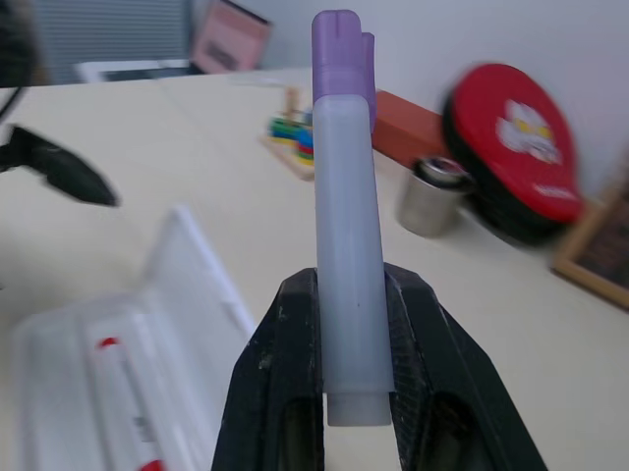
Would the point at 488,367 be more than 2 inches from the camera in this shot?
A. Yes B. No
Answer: A.
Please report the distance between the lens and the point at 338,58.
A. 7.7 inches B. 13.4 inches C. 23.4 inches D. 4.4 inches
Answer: D.
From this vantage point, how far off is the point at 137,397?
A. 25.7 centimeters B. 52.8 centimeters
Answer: A.
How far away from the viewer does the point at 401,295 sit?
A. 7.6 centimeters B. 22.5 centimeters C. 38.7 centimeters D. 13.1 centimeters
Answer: A.
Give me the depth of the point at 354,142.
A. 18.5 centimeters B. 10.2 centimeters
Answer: B.
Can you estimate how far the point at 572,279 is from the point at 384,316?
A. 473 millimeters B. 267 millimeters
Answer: A.
